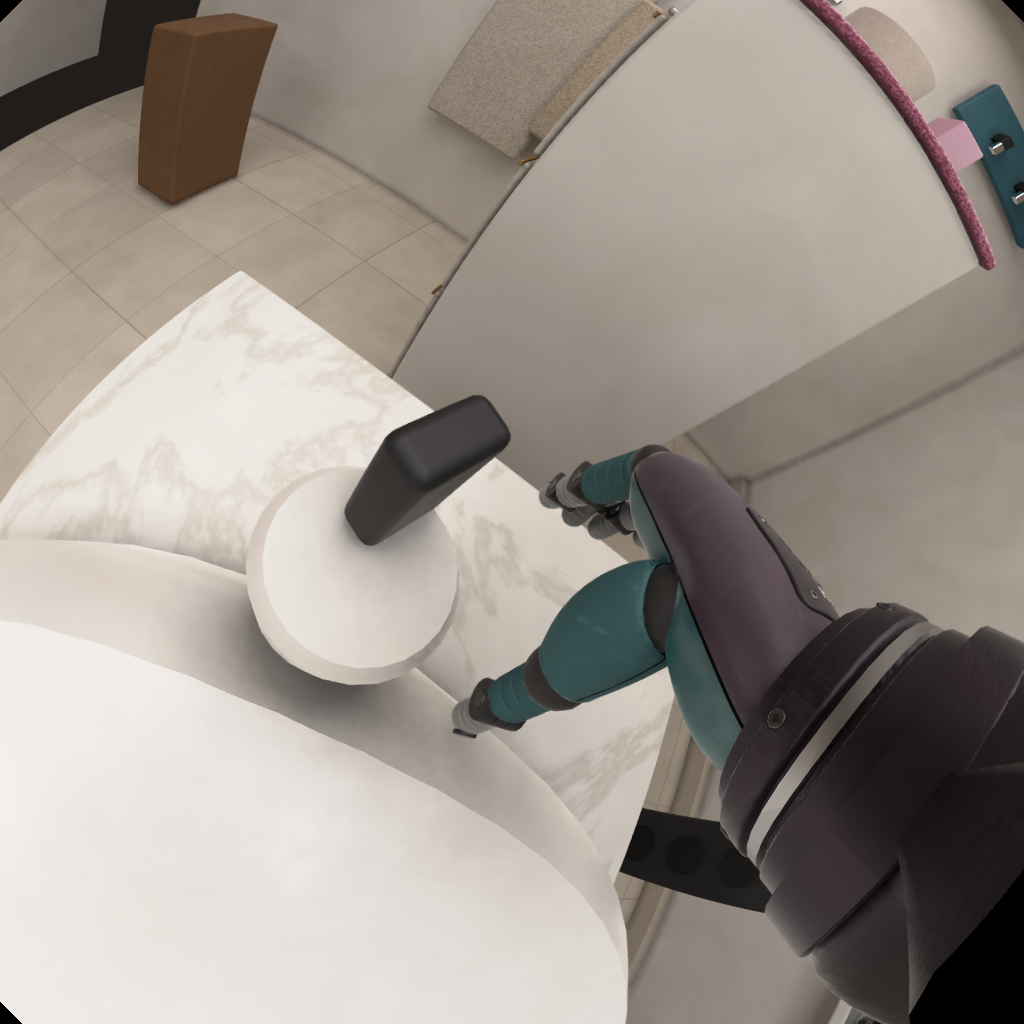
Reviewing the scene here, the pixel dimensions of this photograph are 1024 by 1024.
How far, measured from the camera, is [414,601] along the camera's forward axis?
0.12m

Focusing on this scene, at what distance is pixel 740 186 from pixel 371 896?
0.66 metres

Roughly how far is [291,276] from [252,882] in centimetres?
157.7

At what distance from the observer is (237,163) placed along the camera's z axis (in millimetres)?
1077

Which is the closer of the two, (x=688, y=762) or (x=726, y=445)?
(x=688, y=762)

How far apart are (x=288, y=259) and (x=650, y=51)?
1.38 meters

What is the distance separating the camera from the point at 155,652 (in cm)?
10.6

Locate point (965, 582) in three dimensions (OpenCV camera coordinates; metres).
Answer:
(1.543, 0.240, 0.846)

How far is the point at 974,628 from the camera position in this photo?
0.75 meters

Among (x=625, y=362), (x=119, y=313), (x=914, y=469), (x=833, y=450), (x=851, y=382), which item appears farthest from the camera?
(x=833, y=450)

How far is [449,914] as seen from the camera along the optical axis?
11.9cm

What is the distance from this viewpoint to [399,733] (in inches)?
6.03

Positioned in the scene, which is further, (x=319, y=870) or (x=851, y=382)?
(x=851, y=382)

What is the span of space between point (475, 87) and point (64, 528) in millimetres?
1803

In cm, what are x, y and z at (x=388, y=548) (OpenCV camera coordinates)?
(-3.7, 1.1, 12.3)

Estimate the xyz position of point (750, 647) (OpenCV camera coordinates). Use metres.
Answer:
(0.044, 0.025, 0.067)

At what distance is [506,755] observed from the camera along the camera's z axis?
19.5cm

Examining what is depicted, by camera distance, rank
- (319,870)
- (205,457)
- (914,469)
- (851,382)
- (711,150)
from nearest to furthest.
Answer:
(319,870), (205,457), (711,150), (914,469), (851,382)

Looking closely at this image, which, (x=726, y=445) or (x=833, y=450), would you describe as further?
(x=726, y=445)

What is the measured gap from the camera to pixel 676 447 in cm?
203.8

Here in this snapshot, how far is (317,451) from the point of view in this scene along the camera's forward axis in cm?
30.0

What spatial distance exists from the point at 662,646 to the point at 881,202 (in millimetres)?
586

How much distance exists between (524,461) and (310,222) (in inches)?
54.00
